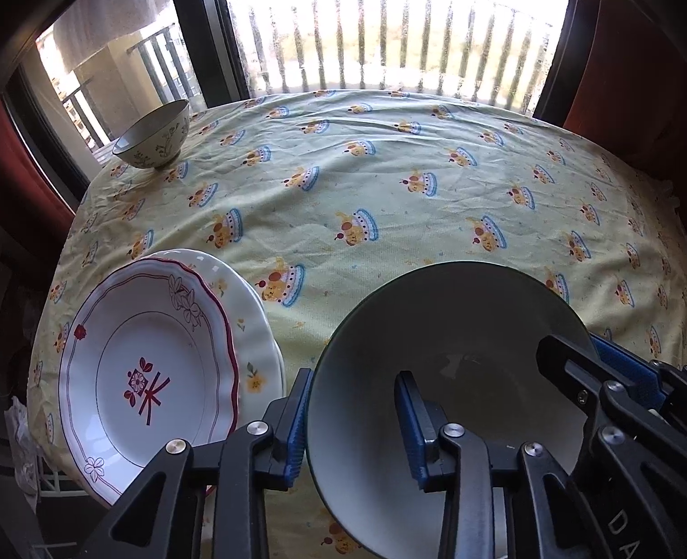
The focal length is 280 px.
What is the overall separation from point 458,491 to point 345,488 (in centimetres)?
5.1

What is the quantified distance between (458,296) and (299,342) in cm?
11.3

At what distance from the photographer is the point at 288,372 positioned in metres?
0.175

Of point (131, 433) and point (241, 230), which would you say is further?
point (241, 230)

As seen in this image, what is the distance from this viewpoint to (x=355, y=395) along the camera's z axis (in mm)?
103

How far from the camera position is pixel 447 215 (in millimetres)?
235

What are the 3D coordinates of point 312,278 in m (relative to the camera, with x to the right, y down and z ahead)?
(-0.023, -0.001, 0.209)

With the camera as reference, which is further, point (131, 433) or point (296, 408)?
point (131, 433)

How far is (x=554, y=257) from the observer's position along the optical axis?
209mm

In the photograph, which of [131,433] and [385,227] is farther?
[385,227]

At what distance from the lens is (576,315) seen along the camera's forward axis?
8.8 centimetres

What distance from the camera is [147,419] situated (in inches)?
5.39

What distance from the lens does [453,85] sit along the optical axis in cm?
156.2

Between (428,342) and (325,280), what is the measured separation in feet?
0.347

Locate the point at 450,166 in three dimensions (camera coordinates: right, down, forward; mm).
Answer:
(115, -127, 270)

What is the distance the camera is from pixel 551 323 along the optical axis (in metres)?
0.096

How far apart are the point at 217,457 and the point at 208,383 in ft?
0.303
